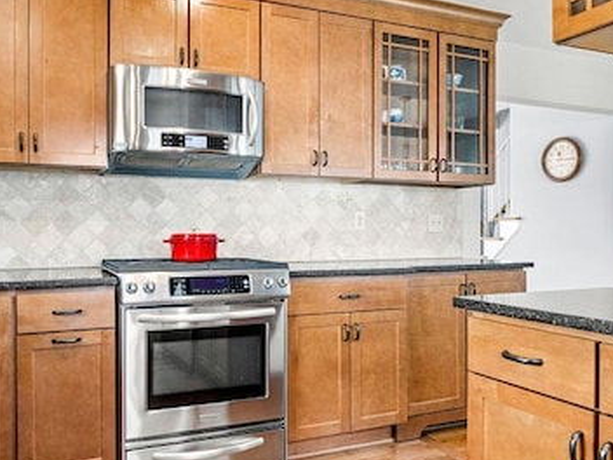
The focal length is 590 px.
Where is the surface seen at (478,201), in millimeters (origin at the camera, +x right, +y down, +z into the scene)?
(1165, -196, 4196)

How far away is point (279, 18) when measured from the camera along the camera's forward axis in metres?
3.10

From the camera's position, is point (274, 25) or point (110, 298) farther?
point (274, 25)

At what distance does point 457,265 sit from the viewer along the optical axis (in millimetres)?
3379

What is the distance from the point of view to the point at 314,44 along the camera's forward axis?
3203 mm

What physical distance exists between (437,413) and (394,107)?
1763 mm

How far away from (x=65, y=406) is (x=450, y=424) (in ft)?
7.15

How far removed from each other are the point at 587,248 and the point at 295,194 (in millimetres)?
3135

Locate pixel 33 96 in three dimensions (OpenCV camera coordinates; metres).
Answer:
(-1.22, -0.59, 2.51)

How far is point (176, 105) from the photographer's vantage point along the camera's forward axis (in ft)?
8.90

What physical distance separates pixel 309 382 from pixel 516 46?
9.59 ft

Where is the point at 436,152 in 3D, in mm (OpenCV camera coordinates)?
(760, -461, 3613)

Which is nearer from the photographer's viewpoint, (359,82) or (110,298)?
(110,298)

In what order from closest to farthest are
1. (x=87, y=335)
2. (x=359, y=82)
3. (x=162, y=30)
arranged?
(x=87, y=335)
(x=162, y=30)
(x=359, y=82)

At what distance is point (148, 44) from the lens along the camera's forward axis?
275cm

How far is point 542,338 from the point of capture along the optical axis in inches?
62.4

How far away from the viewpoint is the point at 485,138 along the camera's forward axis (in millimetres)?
3794

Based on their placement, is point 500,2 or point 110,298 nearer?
point 110,298

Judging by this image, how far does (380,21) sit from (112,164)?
1.74 meters

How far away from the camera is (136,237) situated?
301cm

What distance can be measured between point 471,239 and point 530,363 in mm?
2651

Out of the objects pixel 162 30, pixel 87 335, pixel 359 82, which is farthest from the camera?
pixel 359 82

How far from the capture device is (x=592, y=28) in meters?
1.78
